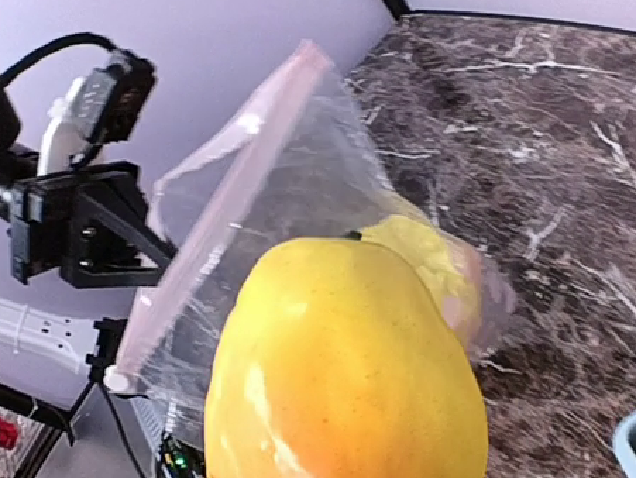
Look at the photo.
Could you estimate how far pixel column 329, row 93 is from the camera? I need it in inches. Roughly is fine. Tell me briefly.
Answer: Its depth is about 8 in.
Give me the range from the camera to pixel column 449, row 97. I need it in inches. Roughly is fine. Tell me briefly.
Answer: It's about 25 in away.
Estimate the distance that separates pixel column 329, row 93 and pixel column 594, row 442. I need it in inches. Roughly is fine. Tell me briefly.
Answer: About 13 in.
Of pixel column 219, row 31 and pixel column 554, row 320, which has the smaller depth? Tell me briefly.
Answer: Pixel column 554, row 320 is closest.
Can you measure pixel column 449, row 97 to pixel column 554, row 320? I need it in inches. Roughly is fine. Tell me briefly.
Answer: I'd say 14 in.
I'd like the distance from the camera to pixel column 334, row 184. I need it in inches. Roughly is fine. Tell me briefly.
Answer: Depth: 9 in.
